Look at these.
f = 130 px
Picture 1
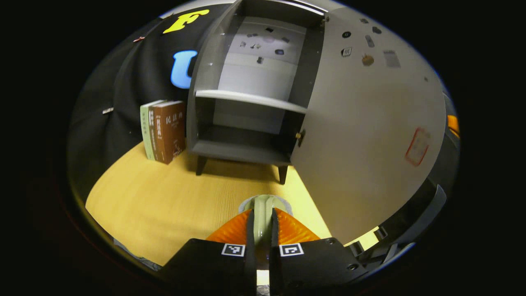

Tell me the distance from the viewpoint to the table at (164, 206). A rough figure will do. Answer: Looking through the camera, the table at (164, 206) is about 284 millimeters away.
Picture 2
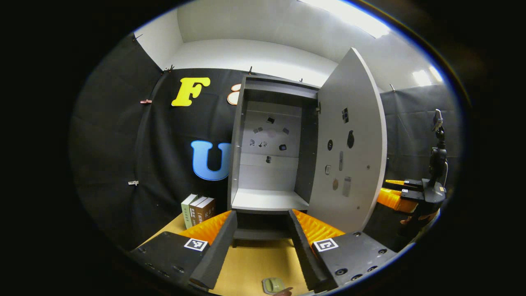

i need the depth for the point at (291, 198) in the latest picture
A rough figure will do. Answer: The camera sees the point at (291, 198) in the latest picture at a depth of 643 millimeters.
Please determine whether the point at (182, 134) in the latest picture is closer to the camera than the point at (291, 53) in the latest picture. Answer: Yes
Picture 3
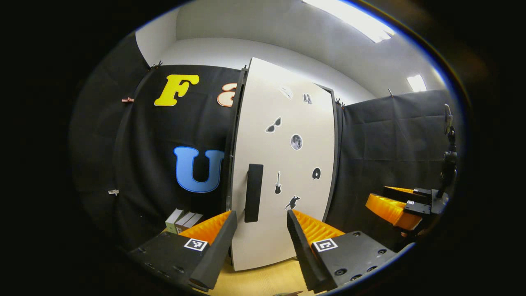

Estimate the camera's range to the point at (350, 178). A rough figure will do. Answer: From the lens, the point at (350, 178) is about 981 millimeters away.
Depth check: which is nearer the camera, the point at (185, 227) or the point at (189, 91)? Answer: The point at (185, 227) and the point at (189, 91) differ in depth, and the closer of them is the point at (185, 227).
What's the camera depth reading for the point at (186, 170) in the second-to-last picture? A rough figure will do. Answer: Relative to the camera, the point at (186, 170) in the second-to-last picture sits at a depth of 829 millimeters.
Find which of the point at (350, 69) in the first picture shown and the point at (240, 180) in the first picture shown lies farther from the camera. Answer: Between the point at (240, 180) in the first picture shown and the point at (350, 69) in the first picture shown, the one that lies farther from the camera is the point at (240, 180) in the first picture shown.
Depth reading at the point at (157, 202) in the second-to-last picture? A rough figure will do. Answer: The z-distance from the camera to the point at (157, 202) in the second-to-last picture is 739 millimeters.
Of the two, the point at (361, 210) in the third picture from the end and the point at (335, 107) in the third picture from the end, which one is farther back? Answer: Of the two, the point at (361, 210) in the third picture from the end and the point at (335, 107) in the third picture from the end, the farther is the point at (335, 107) in the third picture from the end.
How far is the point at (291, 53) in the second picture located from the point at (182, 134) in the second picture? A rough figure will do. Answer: The distance separating the point at (291, 53) in the second picture and the point at (182, 134) in the second picture is roughly 1501 millimeters.
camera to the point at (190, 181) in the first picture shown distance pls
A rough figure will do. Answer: From the lens, the point at (190, 181) in the first picture shown is about 412 millimeters away.
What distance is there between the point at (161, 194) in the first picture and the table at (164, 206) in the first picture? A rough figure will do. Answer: Between the point at (161, 194) in the first picture and the table at (164, 206) in the first picture, the distance is 53 millimeters.
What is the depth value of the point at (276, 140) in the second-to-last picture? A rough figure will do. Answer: The point at (276, 140) in the second-to-last picture is at a depth of 797 millimeters.
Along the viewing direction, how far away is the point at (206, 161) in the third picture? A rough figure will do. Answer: Seen from the camera, the point at (206, 161) in the third picture lies at a depth of 748 millimeters.
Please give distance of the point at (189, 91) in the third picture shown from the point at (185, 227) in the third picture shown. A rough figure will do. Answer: In the real scene, the point at (189, 91) in the third picture shown and the point at (185, 227) in the third picture shown are separated by 898 millimeters, point to point.
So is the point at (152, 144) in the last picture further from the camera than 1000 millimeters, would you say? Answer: No
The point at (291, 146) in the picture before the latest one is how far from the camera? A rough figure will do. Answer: Measured from the camera, the point at (291, 146) in the picture before the latest one is 805 millimeters away.
